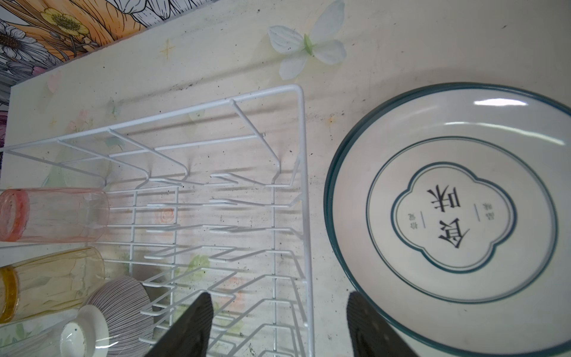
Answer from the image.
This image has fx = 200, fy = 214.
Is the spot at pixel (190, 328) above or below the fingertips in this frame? Below.
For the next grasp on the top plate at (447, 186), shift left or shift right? Right.
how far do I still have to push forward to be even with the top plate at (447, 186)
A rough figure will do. 9 cm.
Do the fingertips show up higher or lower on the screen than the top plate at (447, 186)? Lower.
